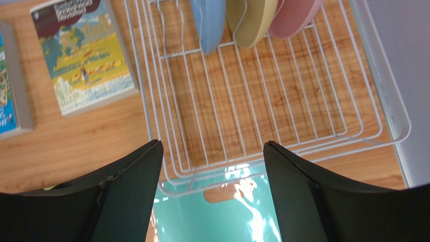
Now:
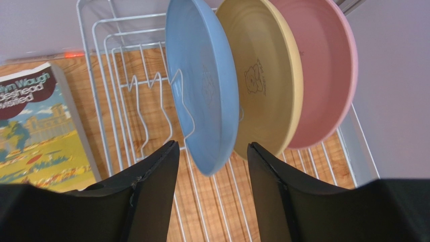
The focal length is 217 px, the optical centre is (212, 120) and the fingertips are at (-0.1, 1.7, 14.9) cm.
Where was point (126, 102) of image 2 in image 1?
[154, 16]
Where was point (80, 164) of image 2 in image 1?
[118, 58]
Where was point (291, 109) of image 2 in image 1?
out of view
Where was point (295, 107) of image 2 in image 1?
out of view
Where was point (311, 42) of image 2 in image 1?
out of view
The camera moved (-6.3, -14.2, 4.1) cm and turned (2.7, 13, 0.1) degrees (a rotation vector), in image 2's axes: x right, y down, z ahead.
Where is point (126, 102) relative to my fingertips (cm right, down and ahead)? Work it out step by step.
Match in image 1: (154, 16)
Lens distortion: small
Corrected for the turn = (154, 16) rotated by (-2.7, -13, -0.1) degrees = (99, 20)
Parallax in y = 20 - 102 = -82 px
Pixels from centre = 20 - 120 = -100 px
Depth = (focal length · move down - pixels from centre · move ahead) / parallax = (217 · (-14.2) - (-100) · 4.1) / (-82) = (-3081.4 - (-410)) / (-82) = -2671.4 / (-82) = 32.6 cm
Right of the camera = (x - centre x) · depth / focal length = (126 - 212) · 32.6 / 217 = -12.9 cm
Down from the camera = (y - centre y) · depth / focal length = (102 - 120) · 32.6 / 217 = -2.7 cm
From the fingertips = (right, down, depth) - fingertips = (-12.9, -2.7, 32.6) - (-0.1, 1.7, 14.9) = (-12.8, -4.4, 17.7) cm
Between the fingers? no
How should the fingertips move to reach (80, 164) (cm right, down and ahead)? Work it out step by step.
Match in image 1: (118, 58)
Lens distortion: small
Corrected for the turn = (118, 58) rotated by (-2.7, -13, -0.1) degrees = (54, 61)
Parallax in y = 61 - 164 = -103 px
Pixels from centre = 61 - 120 = -59 px
Depth = (focal length · move down - pixels from centre · move ahead) / parallax = (217 · (-14.2) - (-59) · 4.1) / (-103) = (-3081.4 - (-241.9)) / (-103) = -2839.5 / (-103) = 27.6 cm
Right of the camera ≈ -17.0 cm
Down from the camera ≈ 5.7 cm
From the fingertips = (right, down, depth) - fingertips = (-17.0, 5.7, 27.6) - (-0.1, 1.7, 14.9) = (-16.9, 4.0, 12.7) cm
Between the fingers? no
